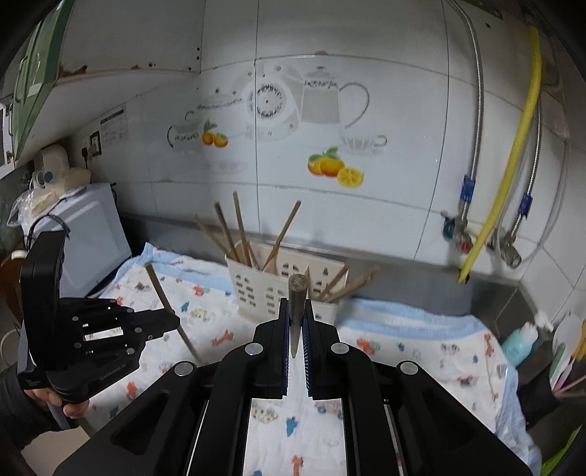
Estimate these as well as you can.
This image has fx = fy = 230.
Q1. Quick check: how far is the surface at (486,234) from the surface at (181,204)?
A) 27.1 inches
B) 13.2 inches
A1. A

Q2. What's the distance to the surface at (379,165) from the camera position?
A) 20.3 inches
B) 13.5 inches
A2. B

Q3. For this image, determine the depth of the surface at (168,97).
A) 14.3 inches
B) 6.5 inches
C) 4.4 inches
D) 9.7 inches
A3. A

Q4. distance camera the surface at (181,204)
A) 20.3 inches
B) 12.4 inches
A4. A

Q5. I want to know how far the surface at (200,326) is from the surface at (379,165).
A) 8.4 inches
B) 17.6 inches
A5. B

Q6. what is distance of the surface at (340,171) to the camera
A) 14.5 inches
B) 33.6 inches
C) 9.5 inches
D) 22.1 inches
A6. A

